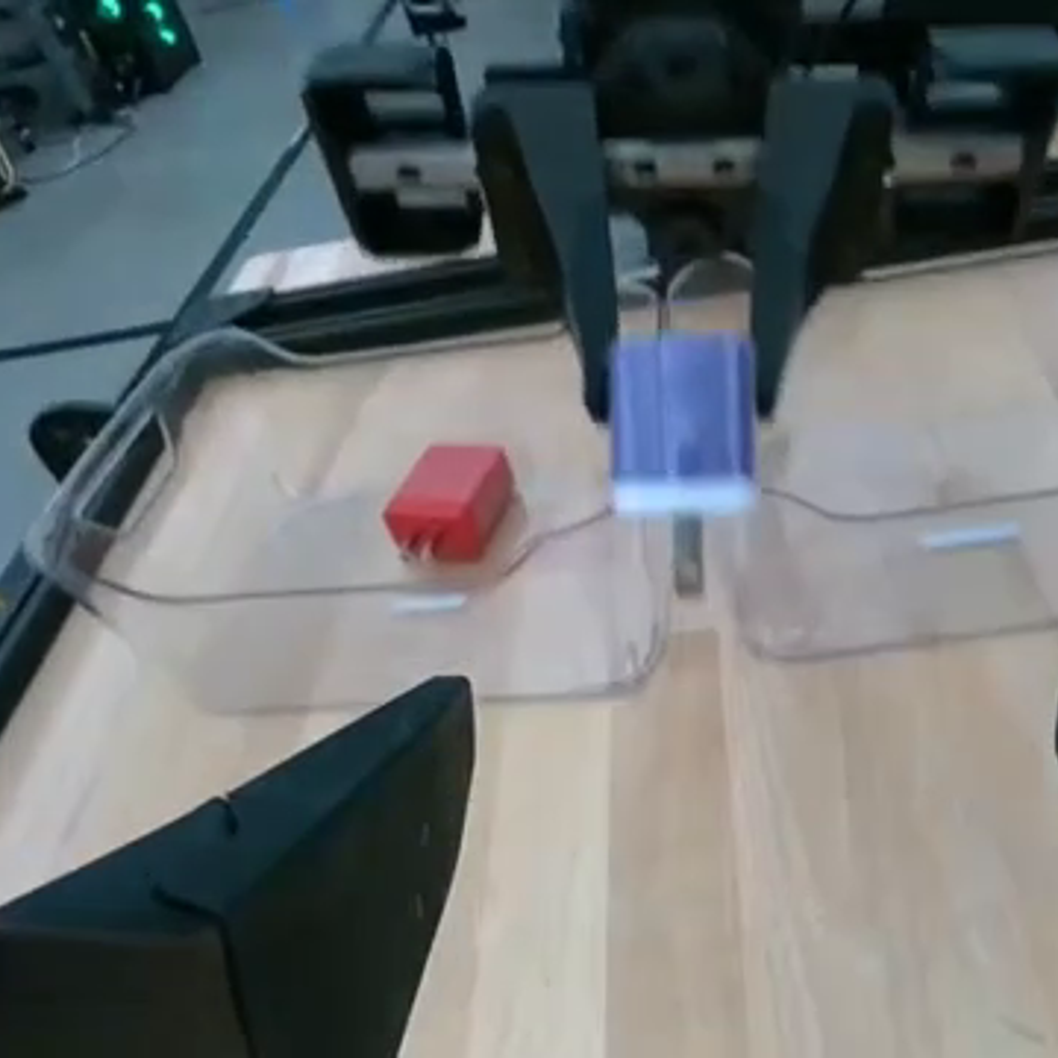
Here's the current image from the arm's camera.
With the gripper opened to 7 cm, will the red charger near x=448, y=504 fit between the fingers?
yes
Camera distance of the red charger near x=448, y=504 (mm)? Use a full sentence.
The distance from the camera to the red charger near x=448, y=504 is 470 mm.
